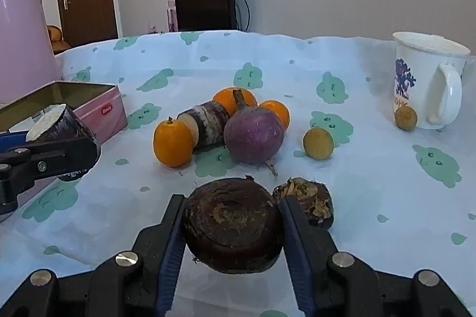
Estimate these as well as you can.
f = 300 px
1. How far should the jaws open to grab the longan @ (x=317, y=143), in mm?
29
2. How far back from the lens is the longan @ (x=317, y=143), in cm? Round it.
25
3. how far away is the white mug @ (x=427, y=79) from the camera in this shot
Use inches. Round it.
10
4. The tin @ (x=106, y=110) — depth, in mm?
298
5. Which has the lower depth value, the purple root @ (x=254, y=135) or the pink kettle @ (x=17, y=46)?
purple root
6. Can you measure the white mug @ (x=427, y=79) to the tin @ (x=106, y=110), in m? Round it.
0.35
